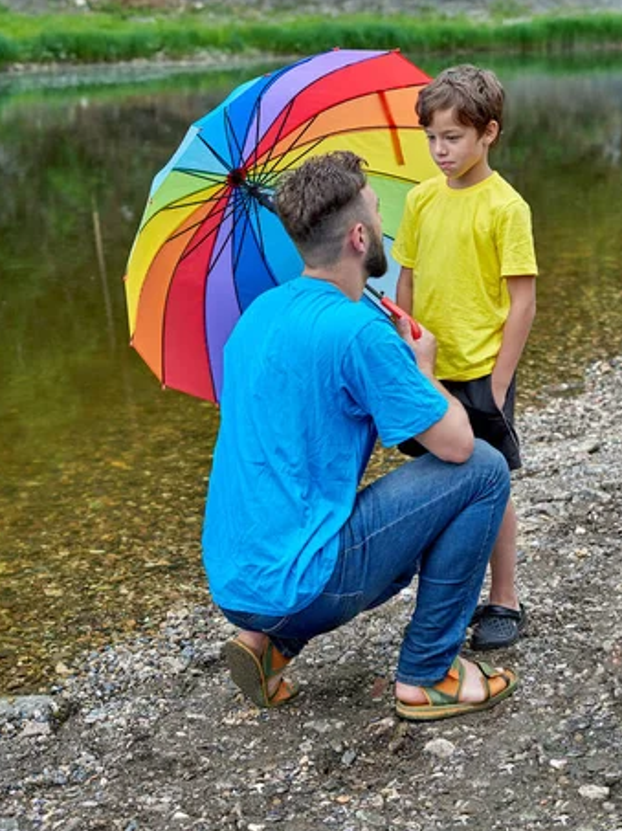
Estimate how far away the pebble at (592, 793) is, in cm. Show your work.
Edges: (578, 792), (609, 792)
Real size ≈ 9.8 cm
Apparent size = 609 - 578 = 31 px
Focal length ≈ 1240 px
Distance from the camera = focal length · real size / apparent size = 1240 · 9.8 / 31 = 392.0 cm
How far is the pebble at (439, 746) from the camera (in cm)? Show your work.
Edges: (425, 743), (455, 751)
Real size ≈ 10.4 cm
Apparent size = √((455 - 425)² + (751 - 743)²) = 31 px
Distance from the camera = focal length · real size / apparent size = 1240 · 10.4 / 31 = 416.0 cm
